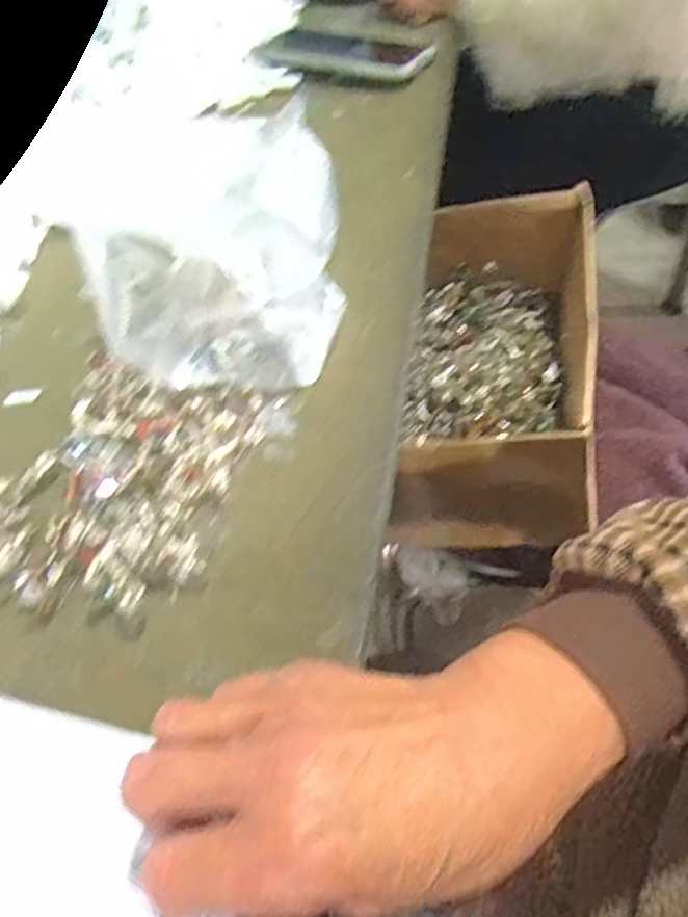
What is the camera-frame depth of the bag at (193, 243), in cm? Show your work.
Opposite edges: (296, 96), (294, 389)
Real span parallel to the image plane ~ 17.0 cm
Span in pixels = sqrt((296 - 294)**2 + (389 - 96)**2) = 293 px
Focal length ~ 650 px
Distance from the camera = focal length * real span / span in pixels = 650 * 17.0 / 293 = 37.7 cm
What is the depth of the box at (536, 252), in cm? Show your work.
Opposite edges: (492, 200), (492, 546)
Real span parallel to the image plane ~ 29.3 cm
Span in pixels = 546 - 200 = 346 px
Distance from the camera = focal length * real span / span in pixels = 650 * 29.3 / 346 = 55.0 cm
